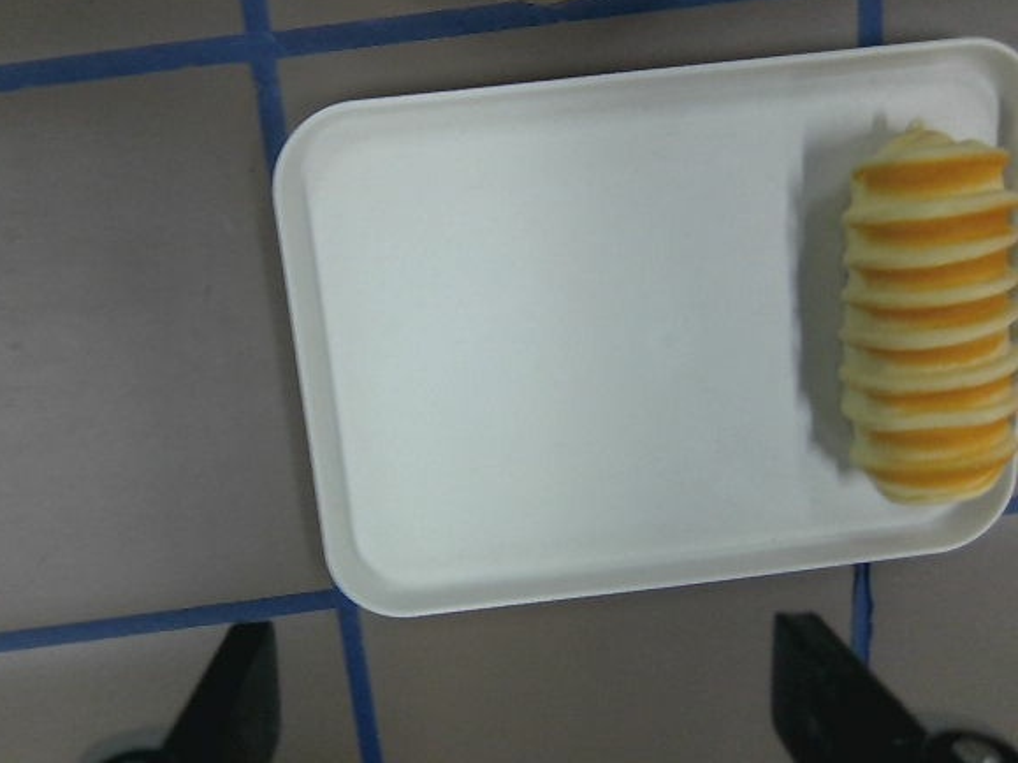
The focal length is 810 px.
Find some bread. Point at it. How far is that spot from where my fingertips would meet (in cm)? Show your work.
Where the fingertips would meet: pixel (521, 641), depth ≈ 16.0 cm
Bread: pixel (930, 357), depth ≈ 31.6 cm
Forward = object depth − fingertip depth = 31.6 − 16.0 = 15.6 cm
Right of the fingertips ≈ 17.0 cm
Down from the fingertips ≈ -5.1 cm
Distance = √(forward² + right² + down²) = √(15.6² + 17.0² + (-5.1)²) = 23.6 cm
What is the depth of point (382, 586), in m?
0.37
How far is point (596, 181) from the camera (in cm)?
33.3
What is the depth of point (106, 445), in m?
0.35
